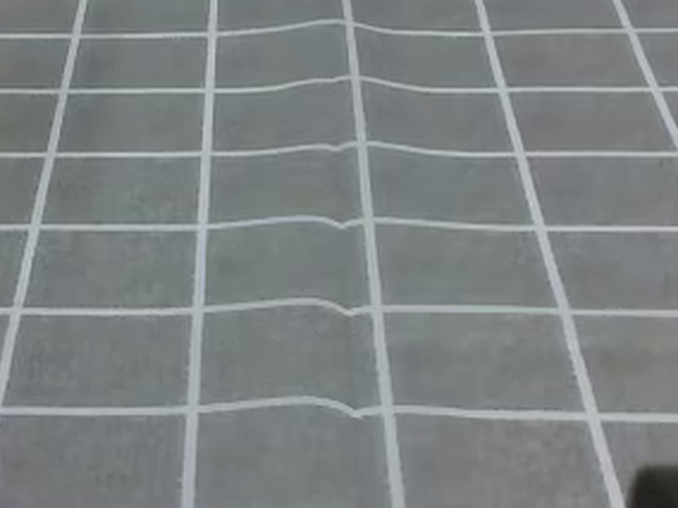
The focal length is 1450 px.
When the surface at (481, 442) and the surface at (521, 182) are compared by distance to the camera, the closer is the surface at (481, 442).
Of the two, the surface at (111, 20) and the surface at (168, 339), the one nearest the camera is the surface at (168, 339).
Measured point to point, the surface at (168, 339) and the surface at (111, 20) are seven inches apart.
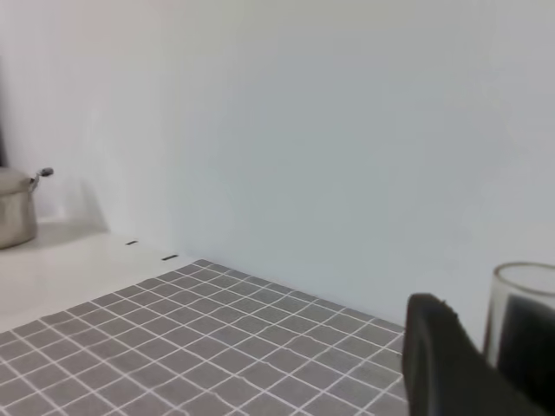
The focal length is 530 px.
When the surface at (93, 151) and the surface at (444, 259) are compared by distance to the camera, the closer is the surface at (444, 259).
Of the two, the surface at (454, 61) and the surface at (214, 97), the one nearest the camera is the surface at (454, 61).
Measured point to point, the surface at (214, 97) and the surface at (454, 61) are sixteen inches apart.
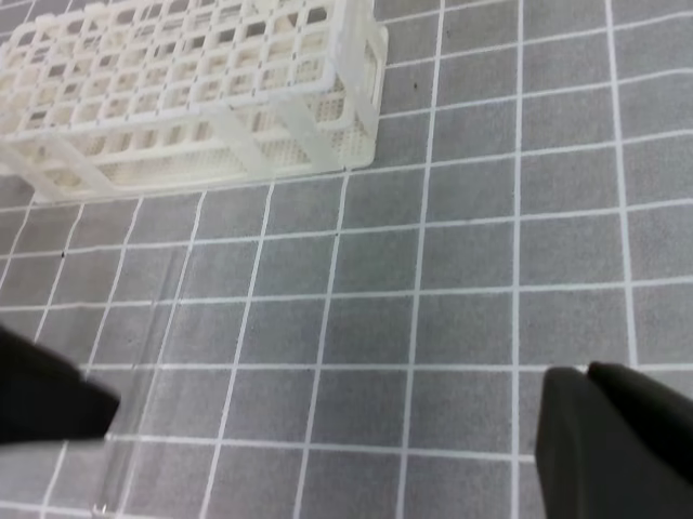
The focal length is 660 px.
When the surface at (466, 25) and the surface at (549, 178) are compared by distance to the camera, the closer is the surface at (549, 178).
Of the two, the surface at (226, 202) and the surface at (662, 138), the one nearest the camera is the surface at (662, 138).
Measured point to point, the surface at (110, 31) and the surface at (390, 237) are nine inches apart.
